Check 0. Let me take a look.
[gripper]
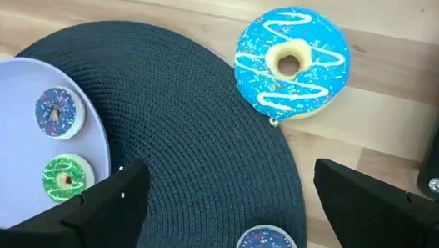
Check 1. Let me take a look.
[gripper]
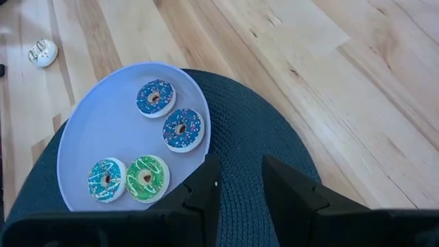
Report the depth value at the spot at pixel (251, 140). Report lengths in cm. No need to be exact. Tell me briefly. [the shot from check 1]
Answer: I'd say 24 centimeters.
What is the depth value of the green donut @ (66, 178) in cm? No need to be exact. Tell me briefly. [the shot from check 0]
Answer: It's roughly 24 centimeters from the lens.
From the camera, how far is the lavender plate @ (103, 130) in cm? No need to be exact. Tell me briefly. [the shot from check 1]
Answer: 29 centimeters from the camera.
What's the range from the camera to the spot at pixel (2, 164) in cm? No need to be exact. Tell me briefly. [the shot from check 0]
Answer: Maybe 27 centimeters.
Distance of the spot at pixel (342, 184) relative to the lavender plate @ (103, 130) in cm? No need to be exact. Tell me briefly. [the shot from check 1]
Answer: Straight line: 28 centimeters.
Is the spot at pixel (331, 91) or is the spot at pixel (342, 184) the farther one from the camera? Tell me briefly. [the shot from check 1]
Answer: I'd go with the spot at pixel (331, 91).
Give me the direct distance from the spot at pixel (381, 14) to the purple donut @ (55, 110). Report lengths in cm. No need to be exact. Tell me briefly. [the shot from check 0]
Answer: 28 centimeters
